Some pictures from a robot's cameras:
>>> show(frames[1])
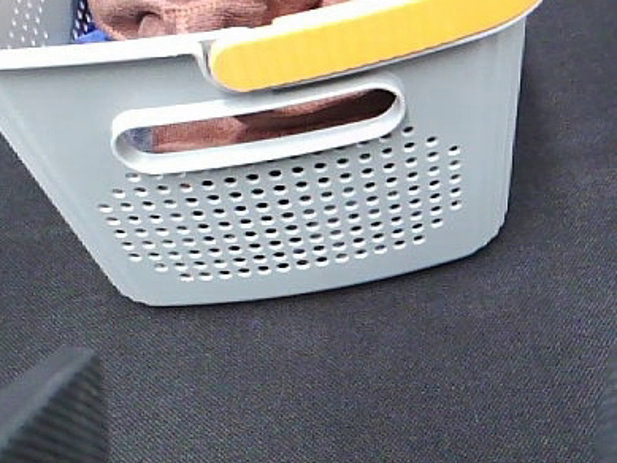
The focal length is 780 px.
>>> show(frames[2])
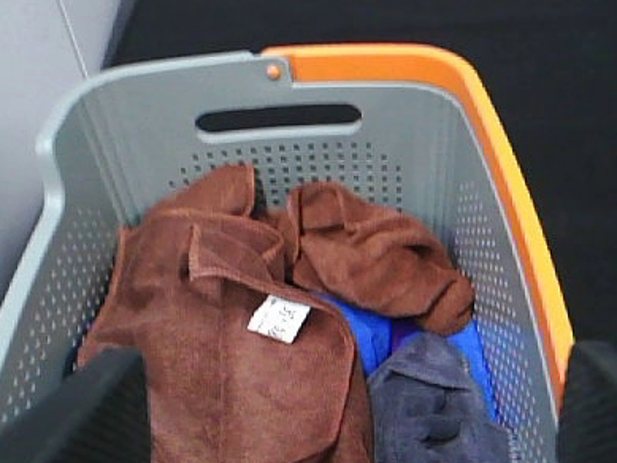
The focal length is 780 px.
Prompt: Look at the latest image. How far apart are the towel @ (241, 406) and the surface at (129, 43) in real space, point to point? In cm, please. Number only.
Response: 60.6

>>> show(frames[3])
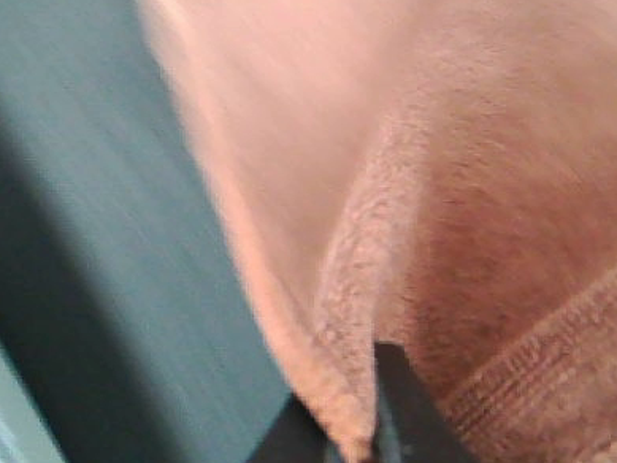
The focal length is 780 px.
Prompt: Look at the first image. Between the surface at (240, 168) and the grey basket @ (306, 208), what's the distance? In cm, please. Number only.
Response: 4.3

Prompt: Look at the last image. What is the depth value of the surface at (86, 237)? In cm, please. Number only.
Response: 28.8

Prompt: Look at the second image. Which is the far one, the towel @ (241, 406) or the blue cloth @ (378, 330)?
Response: blue cloth

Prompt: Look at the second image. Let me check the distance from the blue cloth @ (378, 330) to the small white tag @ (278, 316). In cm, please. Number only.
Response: 8.6

